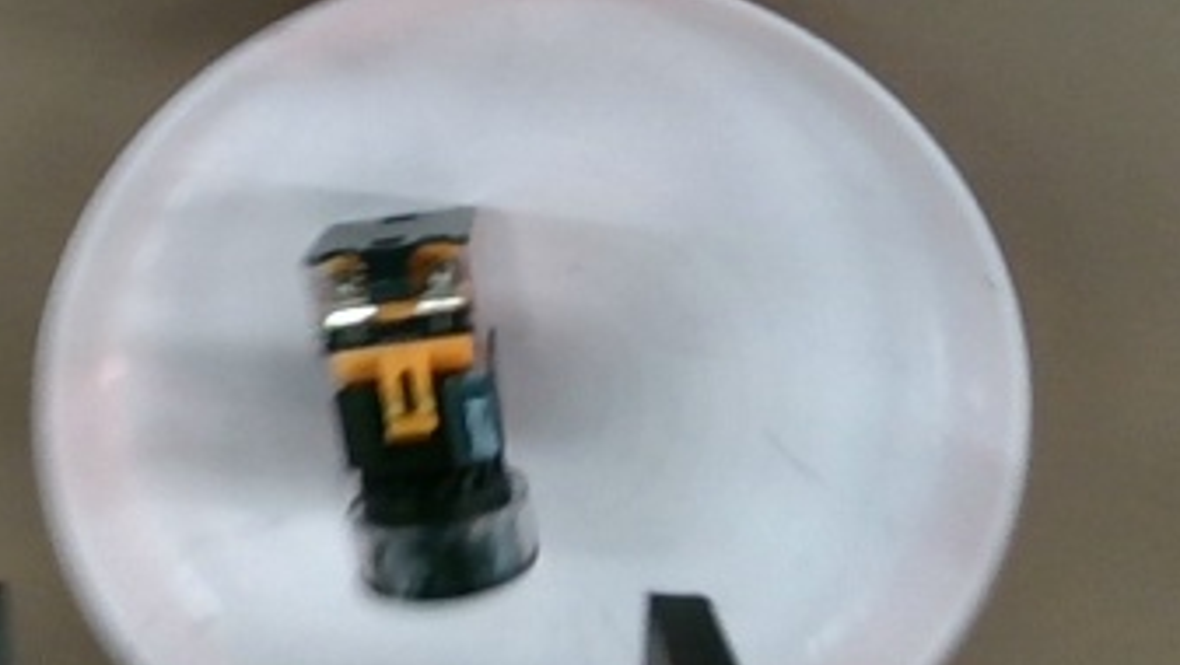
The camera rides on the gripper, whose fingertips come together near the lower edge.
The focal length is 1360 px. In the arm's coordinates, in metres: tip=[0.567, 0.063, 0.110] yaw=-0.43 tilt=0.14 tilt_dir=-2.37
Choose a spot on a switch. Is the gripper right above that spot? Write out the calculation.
Switch: pixel (428, 411)
Spot straight below the gripper: (379, 401)
Gap right in the image ≈ 0.008 m
Gap up in the image ≈ -0.002 m
Image right, in the arm's axes = (cos(yaw), sin(yaw)) = (cos(-0.43), sin(-0.43)) = (0.909, -0.417)
Image up, in the arm's axes = (-sin(yaw), cos(yaw)) = (0.417, 0.909)
Move = gap right × image right + gap up × image up = 0.008 × (0.909, -0.417) + (-0.002) × (0.417, 0.909) = (0.006, -0.005) m
New position = tip + move = (0.567, 0.063) + (0.006, -0.005) = (0.573, 0.058) m
Distance to move = √(0.006² + (-0.005)²) = 0.008 m
Lined up (within 0.02 m)? 0.008 < 0.02, so yes
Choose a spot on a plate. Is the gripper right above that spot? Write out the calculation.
Plate: pixel (803, 362)
Spot straight below the gripper: (379, 401)
Gap right in the image ≈ 0.079 m
Gap up in the image ≈ -0.005 m (measured parallel to the ground, though from here the point appears above the landing spot)
Image right, in the arm's axes = (cos(yaw), sin(yaw)) = (cos(-0.43), sin(-0.43)) = (0.909, -0.417)
Image up, in the arm's axes = (-sin(yaw), cos(yaw)) = (0.417, 0.909)
Move = gap right × image right + gap up × image up = 0.079 × (0.909, -0.417) + (-0.005) × (0.417, 0.909) = (0.070, -0.037) m
New position = tip + move = (0.567, 0.063) + (0.070, -0.037) = (0.637, 0.026) m
Distance to move = √(0.070² + (-0.037)²) = 0.079 m
Lined up (within 0.02 m)? 0.079 ≥ 0.02, so no
